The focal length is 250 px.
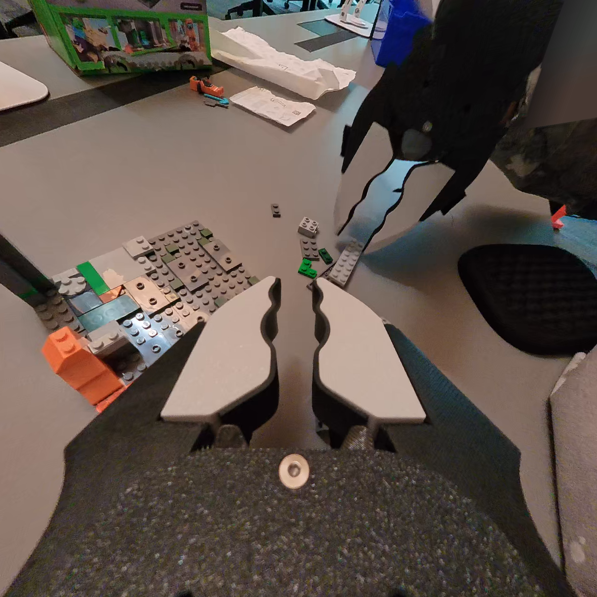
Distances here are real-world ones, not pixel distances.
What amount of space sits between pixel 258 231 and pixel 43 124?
249mm

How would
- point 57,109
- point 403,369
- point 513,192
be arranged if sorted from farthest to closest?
point 513,192
point 57,109
point 403,369

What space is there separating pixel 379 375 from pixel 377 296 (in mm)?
167

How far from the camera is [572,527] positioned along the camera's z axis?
161 mm

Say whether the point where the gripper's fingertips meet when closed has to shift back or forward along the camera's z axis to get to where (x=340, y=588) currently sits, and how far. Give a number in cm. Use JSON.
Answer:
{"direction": "back", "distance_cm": 10.7}

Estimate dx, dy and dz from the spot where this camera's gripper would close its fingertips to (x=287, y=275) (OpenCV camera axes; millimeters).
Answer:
(-9, -12, 80)

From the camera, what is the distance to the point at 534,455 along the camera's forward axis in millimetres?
185

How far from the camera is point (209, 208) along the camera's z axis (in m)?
0.245

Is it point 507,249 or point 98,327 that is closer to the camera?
point 98,327

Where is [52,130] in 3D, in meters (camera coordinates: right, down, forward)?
(-0.250, -0.171, 0.254)

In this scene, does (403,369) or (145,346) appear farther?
(145,346)

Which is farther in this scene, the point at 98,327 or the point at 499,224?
the point at 499,224

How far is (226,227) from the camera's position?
0.237m

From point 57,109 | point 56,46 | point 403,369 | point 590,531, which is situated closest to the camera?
point 403,369

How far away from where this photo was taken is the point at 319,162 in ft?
1.083

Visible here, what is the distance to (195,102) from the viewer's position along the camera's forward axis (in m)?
0.342

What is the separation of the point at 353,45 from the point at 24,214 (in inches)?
35.68

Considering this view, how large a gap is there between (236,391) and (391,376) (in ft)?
0.147

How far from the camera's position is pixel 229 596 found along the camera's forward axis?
3.6 cm

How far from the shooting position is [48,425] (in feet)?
0.444

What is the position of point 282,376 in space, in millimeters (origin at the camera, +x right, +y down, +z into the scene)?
(-11, 55, 176)

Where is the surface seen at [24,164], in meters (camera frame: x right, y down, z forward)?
(-0.245, -0.119, 0.224)

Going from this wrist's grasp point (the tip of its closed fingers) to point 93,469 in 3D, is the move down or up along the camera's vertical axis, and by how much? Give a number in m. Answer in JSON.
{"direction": "down", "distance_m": 0.045}

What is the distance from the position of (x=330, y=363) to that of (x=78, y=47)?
0.467m

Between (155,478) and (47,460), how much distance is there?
13.9cm

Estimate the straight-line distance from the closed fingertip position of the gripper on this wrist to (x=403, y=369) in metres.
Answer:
0.081

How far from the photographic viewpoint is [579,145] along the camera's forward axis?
214 mm
